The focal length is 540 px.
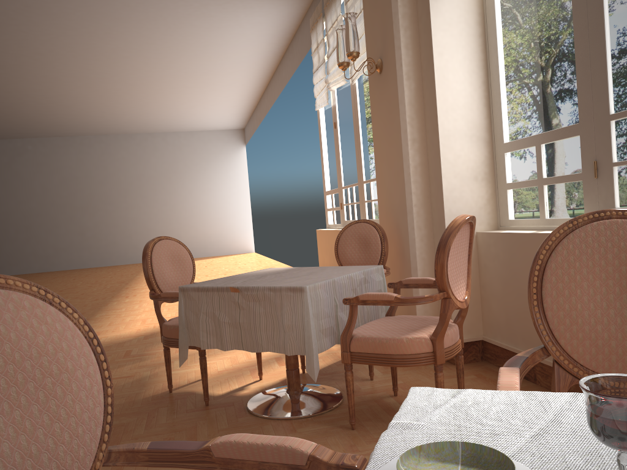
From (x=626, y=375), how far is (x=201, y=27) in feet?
28.7

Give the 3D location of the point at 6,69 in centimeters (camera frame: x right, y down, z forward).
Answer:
(-539, -302, 952)

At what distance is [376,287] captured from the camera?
113 inches

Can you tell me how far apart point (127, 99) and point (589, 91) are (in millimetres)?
11597

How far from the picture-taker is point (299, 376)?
9.41ft

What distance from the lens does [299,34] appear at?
858cm

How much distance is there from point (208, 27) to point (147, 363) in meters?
6.03

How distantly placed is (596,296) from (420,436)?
2.45 feet

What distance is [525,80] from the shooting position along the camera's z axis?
297 centimetres

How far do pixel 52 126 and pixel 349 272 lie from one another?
14.4 metres

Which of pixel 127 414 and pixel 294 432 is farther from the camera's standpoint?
pixel 127 414

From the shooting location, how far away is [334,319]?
8.22ft

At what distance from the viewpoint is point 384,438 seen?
698 millimetres

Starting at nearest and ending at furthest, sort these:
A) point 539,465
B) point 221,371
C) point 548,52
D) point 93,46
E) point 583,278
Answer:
point 539,465, point 583,278, point 548,52, point 221,371, point 93,46

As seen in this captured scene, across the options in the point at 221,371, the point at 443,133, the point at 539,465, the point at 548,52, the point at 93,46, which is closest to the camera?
the point at 539,465

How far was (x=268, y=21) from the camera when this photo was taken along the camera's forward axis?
27.1ft

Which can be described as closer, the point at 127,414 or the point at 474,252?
the point at 127,414

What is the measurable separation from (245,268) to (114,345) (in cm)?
701

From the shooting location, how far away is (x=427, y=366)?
3342 millimetres

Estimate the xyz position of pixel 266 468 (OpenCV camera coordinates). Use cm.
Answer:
(-7, 35, 85)

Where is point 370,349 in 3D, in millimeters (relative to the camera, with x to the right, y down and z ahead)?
(249, 470, 2357)

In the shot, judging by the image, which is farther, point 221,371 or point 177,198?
point 177,198

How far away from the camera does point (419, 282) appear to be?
2.71m
